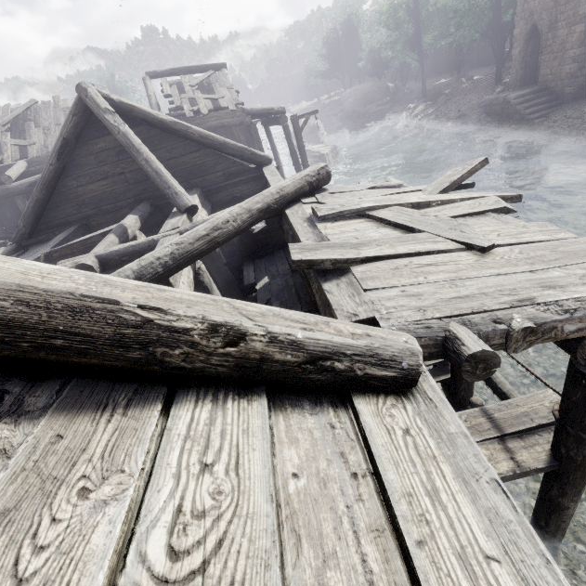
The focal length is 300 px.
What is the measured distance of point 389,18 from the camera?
34.2 meters

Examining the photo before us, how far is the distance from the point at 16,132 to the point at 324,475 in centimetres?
2330

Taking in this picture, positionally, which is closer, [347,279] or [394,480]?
[394,480]

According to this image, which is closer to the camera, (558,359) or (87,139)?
(558,359)

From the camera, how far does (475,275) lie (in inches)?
110

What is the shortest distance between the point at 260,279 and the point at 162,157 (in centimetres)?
480

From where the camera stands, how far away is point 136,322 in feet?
4.30

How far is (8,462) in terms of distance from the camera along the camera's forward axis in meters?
1.02

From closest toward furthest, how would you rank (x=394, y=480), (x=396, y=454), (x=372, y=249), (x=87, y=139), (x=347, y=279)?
(x=394, y=480), (x=396, y=454), (x=347, y=279), (x=372, y=249), (x=87, y=139)

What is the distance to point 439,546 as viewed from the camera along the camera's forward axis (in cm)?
109

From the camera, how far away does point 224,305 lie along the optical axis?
1526 millimetres

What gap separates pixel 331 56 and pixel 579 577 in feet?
207

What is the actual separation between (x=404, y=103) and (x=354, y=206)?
43.3m

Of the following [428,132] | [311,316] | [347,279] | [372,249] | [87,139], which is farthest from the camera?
[428,132]

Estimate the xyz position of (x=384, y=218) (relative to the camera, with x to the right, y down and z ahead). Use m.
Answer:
(1.26, -1.03, 4.12)

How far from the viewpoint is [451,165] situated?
20935 mm

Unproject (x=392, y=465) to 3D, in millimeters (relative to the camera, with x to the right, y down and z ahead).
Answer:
(444, 773, 1326)

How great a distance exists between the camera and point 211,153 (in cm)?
928

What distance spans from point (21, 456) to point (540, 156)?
24262mm

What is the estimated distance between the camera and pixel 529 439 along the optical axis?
4.14 metres

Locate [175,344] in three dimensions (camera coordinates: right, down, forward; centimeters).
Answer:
(-54, 23, 136)

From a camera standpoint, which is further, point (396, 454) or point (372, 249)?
point (372, 249)

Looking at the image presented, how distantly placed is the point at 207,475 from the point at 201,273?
587cm
